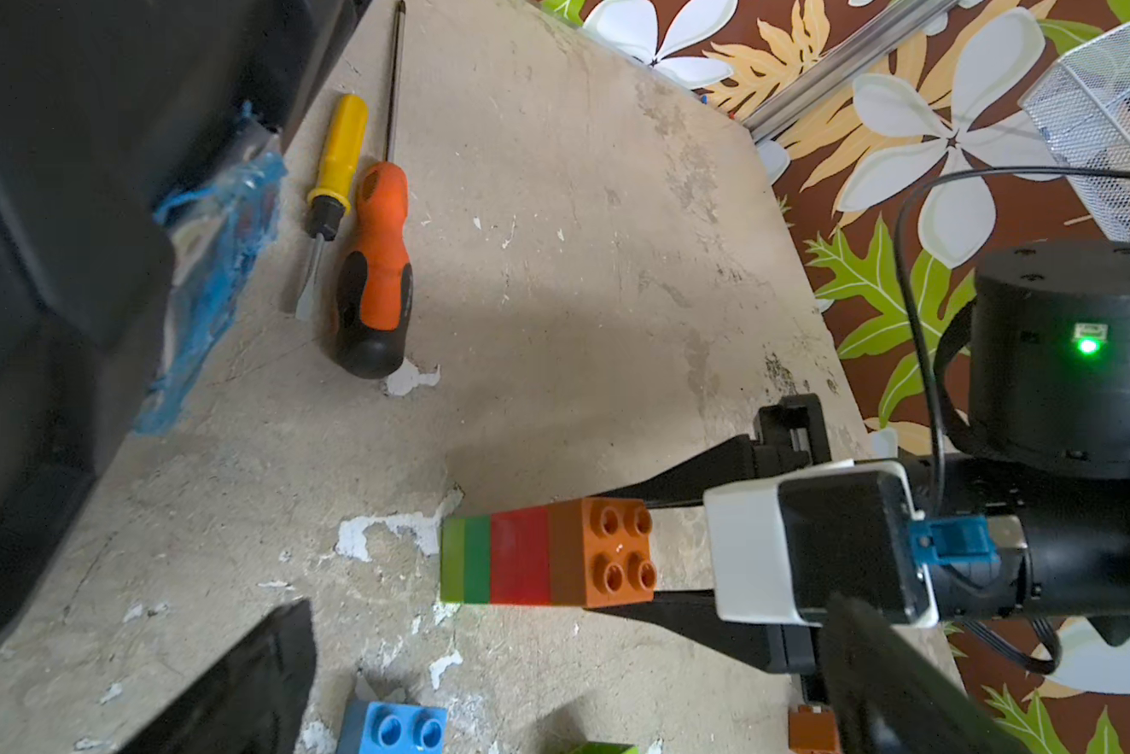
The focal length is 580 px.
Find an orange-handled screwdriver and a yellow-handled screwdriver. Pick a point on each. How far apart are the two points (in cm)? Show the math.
Orange-handled screwdriver: at (374, 276), depth ≈ 25.2 cm
Yellow-handled screwdriver: at (340, 159), depth ≈ 28.3 cm
Difference in the image plane ≈ 6.2 cm
Depth difference = 28.3 - 25.2 = 3.1 cm
Straight-line distance = √(difference in the image plane² + depth difference²) = √(6.2² + 3.1²) = 6.9 cm
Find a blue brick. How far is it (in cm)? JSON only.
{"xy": [391, 742], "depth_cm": 19.6}
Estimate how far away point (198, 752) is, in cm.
6.8
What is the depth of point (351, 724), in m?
0.20
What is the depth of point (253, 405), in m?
0.23
